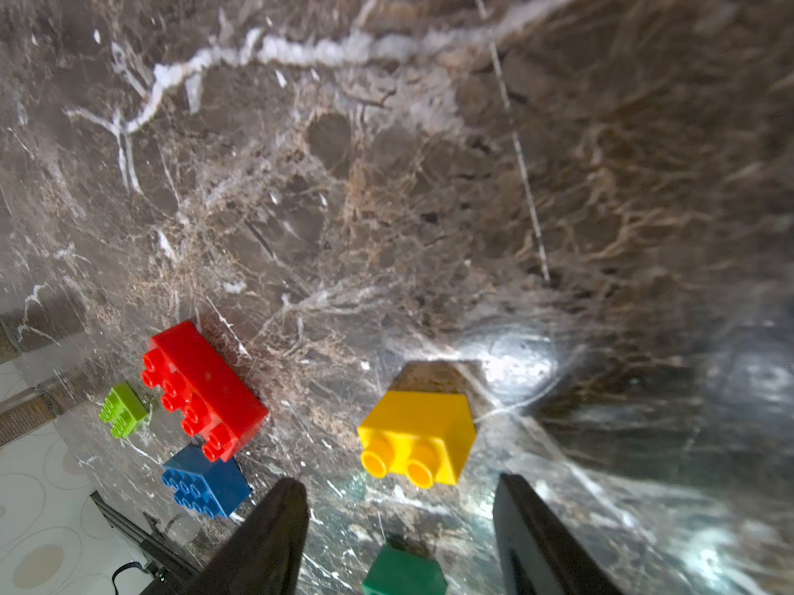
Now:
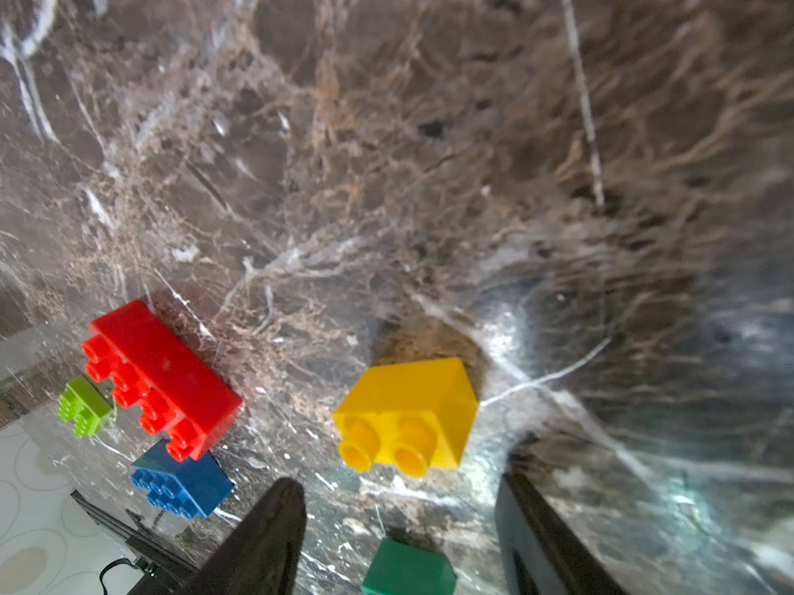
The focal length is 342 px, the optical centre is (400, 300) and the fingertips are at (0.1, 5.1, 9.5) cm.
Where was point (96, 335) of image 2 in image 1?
[155, 347]
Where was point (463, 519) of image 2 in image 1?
[452, 527]
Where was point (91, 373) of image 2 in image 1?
[145, 380]
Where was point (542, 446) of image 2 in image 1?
[515, 462]
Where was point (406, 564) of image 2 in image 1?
[403, 569]
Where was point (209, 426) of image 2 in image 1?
[240, 432]
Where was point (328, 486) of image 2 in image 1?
[337, 493]
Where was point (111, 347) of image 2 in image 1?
[165, 359]
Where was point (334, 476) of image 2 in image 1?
[344, 484]
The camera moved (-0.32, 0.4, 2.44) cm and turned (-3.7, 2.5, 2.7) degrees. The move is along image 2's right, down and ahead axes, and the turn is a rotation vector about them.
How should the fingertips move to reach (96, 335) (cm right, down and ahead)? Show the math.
Match in image 1: (155, 347)
Lens distortion: small
Corrected for the turn = (155, 347) rotated by (3.7, -2.5, -2.7) degrees = (136, 338)
Parallax in x = 136 − 96 = 40 px
Pixels from centre = 136 − 400 = -264 px
Depth = (focal length × move right − pixels from centre × move ahead) / parallax = (342 × (-0.32) − (-264) × 2.44) / 40 = (-109.44 − (-644.16)) / 40 = 534.72 / 40 = 13.4 cm
Right of the camera = (x − centre x) × depth / focal length = (96 − 400) × 13.4 / 342 = -11.9 cm
Down from the camera = (y − centre y) × depth / focal length = (335 − 300) × 13.4 / 342 = 1.4 cm
Offset = (right, down, depth) − fingertips = (-11.9, 1.4, 13.4) − (0.1, 5.1, 9.5) = (-12.0, -3.7, 3.9) cm
Between the fingers? no
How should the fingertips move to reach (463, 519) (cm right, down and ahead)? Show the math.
Match in image 1: (452, 527)
Lens distortion: small
Corrected for the turn = (452, 527) rotated by (3.7, -2.5, -2.7) degrees = (445, 493)
Parallax in y = 493 − 519 = -26 px
Pixels from centre = 493 − 300 = 193 px
Depth = (focal length × move down − pixels from centre × move ahead) / parallax = (342 × 0.4 − 193 × 2.44) / (-26) = (136.8 − 470.92) / (-26) = -334.12 / (-26) = 12.9 cm
Right of the camera ≈ 2.4 cm
Down from the camera ≈ 7.8 cm
Offset = (right, down, depth) − fingertips = (2.4, 7.8, 12.9) − (0.1, 5.1, 9.5) = (2.3, 2.7, 3.4) cm
Between the fingers? no
